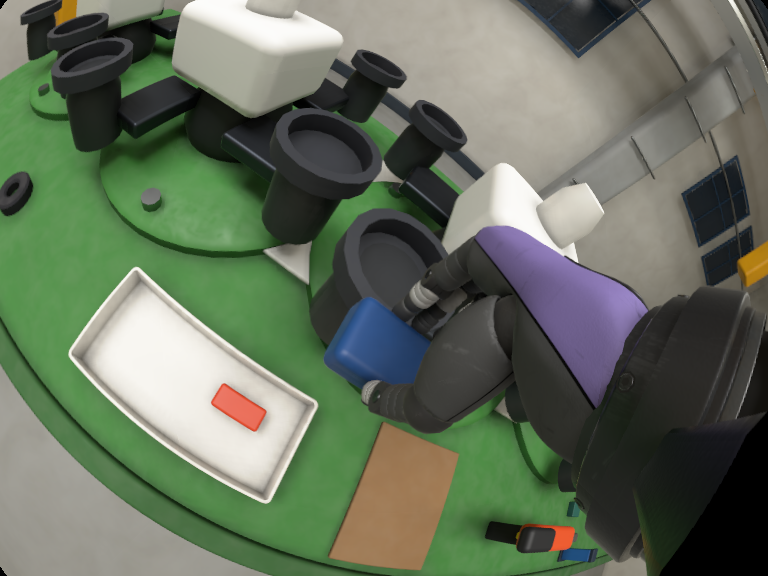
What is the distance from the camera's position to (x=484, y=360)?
0.077m

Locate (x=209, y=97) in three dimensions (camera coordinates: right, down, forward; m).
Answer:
(-0.326, -0.356, 0.380)

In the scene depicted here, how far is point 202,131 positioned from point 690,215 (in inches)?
180.42

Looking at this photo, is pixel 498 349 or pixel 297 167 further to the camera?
pixel 297 167

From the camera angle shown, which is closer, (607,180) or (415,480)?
(415,480)

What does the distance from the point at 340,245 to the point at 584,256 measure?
4.216m

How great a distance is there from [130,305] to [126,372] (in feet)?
0.349

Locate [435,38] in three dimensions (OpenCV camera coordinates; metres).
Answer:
(0.537, -2.602, 2.150)

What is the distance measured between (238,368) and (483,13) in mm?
3375

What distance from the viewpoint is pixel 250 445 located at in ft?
1.161

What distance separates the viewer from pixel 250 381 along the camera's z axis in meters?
0.397

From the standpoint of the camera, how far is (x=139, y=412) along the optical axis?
27.9 centimetres

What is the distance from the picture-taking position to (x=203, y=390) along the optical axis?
0.351m

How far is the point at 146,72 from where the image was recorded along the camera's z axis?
437 mm

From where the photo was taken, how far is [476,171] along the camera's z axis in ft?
10.237

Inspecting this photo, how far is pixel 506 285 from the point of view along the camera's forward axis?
0.277 feet

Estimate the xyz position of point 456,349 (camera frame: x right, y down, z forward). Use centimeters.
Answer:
(2.2, 1.8, 8.3)

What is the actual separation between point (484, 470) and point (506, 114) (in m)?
3.233

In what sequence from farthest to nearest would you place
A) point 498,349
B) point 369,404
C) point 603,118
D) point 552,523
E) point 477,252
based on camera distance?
point 603,118 → point 552,523 → point 369,404 → point 477,252 → point 498,349

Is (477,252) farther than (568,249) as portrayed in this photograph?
No

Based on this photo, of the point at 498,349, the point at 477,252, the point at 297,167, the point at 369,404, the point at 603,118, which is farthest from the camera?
the point at 603,118

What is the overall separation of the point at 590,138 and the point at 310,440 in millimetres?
3571

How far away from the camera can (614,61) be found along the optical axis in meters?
1.526
